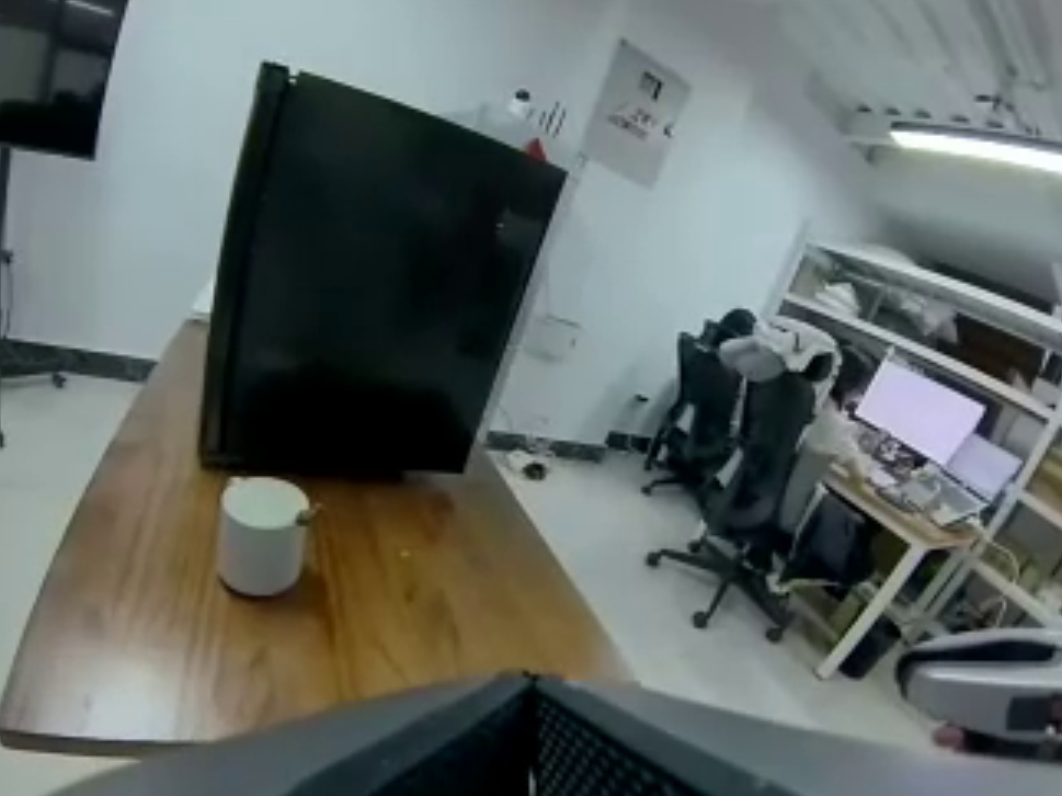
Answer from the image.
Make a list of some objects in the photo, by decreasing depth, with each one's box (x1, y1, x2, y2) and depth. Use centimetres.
- black office chair: [641, 332, 740, 493], 267.4 cm
- computer monitor: [855, 362, 983, 464], 206.5 cm
- black office chair: [644, 359, 829, 641], 201.4 cm
- small wooden desk: [799, 464, 980, 678], 150.3 cm
- black mini fridge: [201, 62, 566, 477], 55.2 cm
- white mug: [217, 477, 316, 595], 41.2 cm

